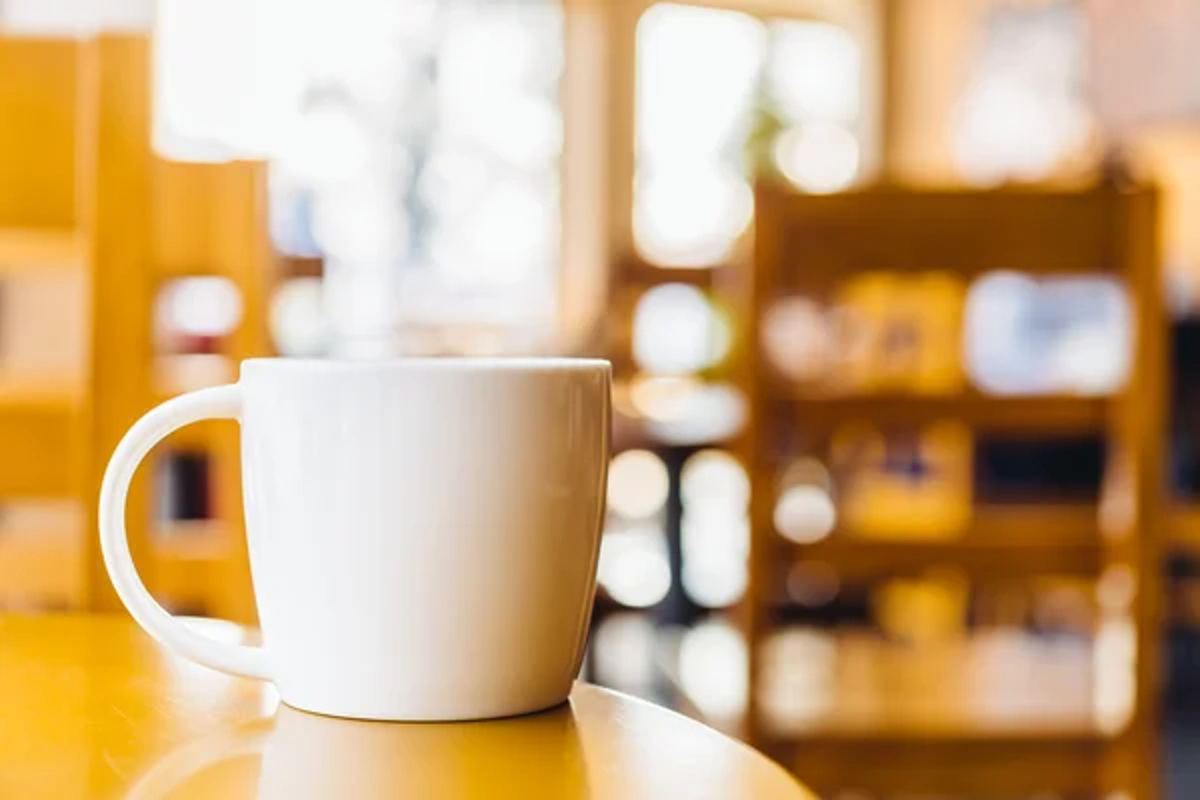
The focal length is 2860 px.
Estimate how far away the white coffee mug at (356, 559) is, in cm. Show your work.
Edge pixels: (99, 530), (602, 530)
Physical size ≈ 12.3 cm
Size in the image = 602 − 99 = 503 px
Depth = focal length × physical size ÷ size in the image = 2860 × 12.3 ÷ 503 = 69.9 cm
